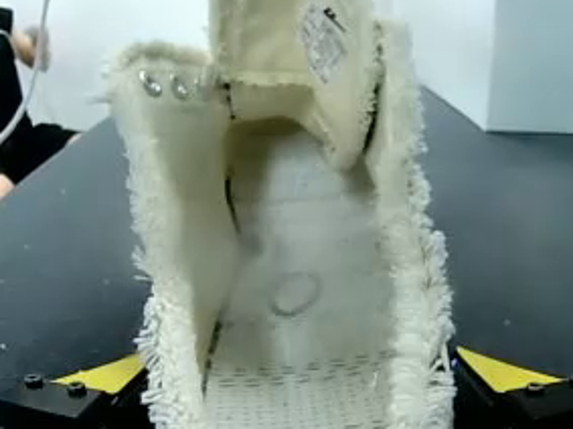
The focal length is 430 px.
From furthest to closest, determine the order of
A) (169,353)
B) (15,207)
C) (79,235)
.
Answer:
(15,207) > (79,235) > (169,353)

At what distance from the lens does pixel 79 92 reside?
156.6cm

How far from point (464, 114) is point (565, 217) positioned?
20.7 centimetres

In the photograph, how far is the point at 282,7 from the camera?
155 mm

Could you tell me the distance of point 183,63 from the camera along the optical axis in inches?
6.09

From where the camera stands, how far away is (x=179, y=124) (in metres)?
0.142

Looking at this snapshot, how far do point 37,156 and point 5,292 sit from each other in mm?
1234

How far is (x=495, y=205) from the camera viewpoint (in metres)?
0.225

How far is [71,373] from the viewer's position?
0.131 metres

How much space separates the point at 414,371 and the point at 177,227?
6.6 centimetres

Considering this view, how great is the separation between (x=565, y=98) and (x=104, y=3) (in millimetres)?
1605

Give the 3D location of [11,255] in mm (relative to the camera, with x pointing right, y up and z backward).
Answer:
(-151, -23, -200)

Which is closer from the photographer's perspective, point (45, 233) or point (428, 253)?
point (428, 253)

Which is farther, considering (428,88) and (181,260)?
(428,88)

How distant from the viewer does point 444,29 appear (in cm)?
41.6

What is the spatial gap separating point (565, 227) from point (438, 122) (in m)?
0.194

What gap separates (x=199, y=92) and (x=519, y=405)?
0.488 feet

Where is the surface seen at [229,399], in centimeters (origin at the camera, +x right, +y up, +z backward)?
(-1.5, -4.9, -10.6)

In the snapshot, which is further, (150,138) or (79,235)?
(79,235)

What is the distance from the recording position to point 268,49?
0.551 feet

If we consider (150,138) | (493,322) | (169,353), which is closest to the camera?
(169,353)

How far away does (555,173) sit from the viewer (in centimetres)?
26.1

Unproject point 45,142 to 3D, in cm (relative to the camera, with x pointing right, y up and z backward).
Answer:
(-76.9, 22.4, -119.7)
